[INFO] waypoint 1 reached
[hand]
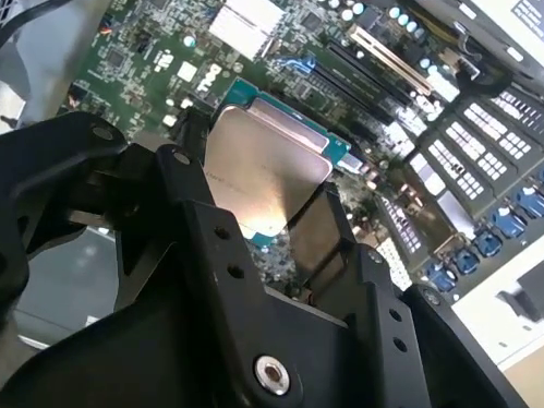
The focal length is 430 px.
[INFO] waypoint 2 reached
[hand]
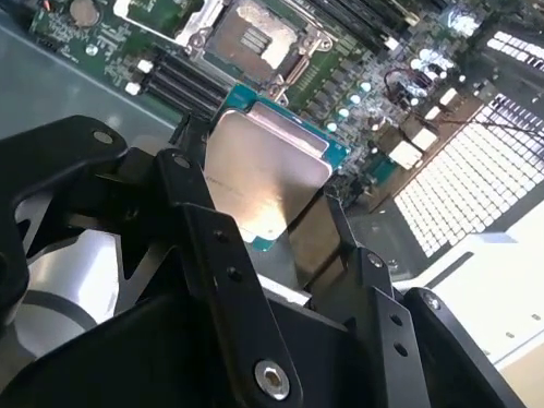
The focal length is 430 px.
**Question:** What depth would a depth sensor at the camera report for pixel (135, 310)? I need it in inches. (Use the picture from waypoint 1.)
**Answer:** 2.8 inches

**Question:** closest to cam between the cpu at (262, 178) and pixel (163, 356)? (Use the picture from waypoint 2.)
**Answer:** pixel (163, 356)

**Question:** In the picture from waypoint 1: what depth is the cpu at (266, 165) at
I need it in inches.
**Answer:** 5.8 inches

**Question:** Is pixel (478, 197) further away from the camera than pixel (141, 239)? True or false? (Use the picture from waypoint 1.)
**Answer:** true

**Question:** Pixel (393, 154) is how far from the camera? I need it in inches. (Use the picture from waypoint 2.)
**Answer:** 13.8 inches

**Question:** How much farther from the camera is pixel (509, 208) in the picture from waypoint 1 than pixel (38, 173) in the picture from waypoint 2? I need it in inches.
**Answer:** 8.9 inches

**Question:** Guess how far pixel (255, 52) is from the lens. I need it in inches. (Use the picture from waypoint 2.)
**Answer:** 12.7 inches

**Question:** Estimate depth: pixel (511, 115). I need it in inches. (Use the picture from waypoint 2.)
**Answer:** 11.8 inches

